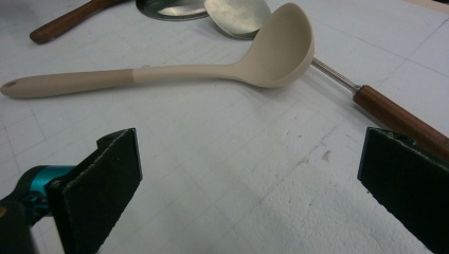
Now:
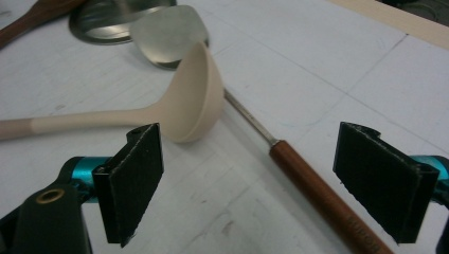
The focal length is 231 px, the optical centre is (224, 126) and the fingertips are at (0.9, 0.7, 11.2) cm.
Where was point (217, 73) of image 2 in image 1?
[311, 28]
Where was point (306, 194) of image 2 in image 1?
[394, 126]
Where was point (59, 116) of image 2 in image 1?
[157, 67]
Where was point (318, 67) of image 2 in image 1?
[375, 39]
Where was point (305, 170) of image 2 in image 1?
[392, 107]
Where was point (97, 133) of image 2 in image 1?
[187, 86]
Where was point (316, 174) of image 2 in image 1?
[402, 108]
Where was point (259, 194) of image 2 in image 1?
[348, 131]
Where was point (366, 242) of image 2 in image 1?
out of view
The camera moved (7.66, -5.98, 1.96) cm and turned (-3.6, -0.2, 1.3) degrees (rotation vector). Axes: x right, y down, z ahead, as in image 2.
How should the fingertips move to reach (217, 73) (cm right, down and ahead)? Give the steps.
Same point in image 1: (311, 28)
Lens distortion: small
Without the rotation = (311, 28) rotated by (3.6, 0.2, -1.3) degrees = (312, 8)
Disparity in x = 312 − 217 = 95 px
Pixels from centre = 312 − 224 = 88 px
Depth = (focal length × move right − pixels from centre × move ahead) ÷ disparity = (231 × 7.66 − 88 × 1.96) ÷ 95 = (1769.46 − 172.48) ÷ 95 = 1596.98 ÷ 95 = 16.8 cm
Right of the camera = (x − centre x) × depth ÷ focal length = (217 − 224) × 16.8 ÷ 231 = -0.5 cm
Down from the camera = (y − centre y) × depth ÷ focal length = (73 − 126) × 16.8 ÷ 231 = -3.9 cm
From the fingertips = (right, down, depth) − fingertips = (-0.5, -3.9, 16.8) − (0.9, 0.7, 11.2) = (-1.4, -4.6, 5.6) cm
Is that point where the fingertips would close? no
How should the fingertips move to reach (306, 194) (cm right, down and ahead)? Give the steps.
Same point in image 1: (394, 126)
Lens distortion: small
Without the rotation = (394, 126) rotated by (3.6, 0.2, -1.3) degrees = (395, 108)
Disparity in x = 395 − 306 = 89 px
Pixels from centre = 395 − 224 = 171 px
Depth = (focal length × move right − pixels from centre × move ahead) ÷ disparity = (231 × 7.66 − 171 × 1.96) ÷ 89 = (1769.46 − 335.16) ÷ 89 = 1434.3 ÷ 89 = 16.1 cm
Right of the camera = (x − centre x) × depth ÷ focal length = (306 − 224) × 16.1 ÷ 231 = 5.7 cm
Down from the camera = (y − centre y) × depth ÷ focal length = (194 − 126) × 16.1 ÷ 231 = 4.7 cm
From the fingertips = (right, down, depth) − fingertips = (5.7, 4.7, 16.1) − (0.9, 0.7, 11.2) = (4.8, 4.0, 4.9) cm
Is that point where the fingertips would close? no
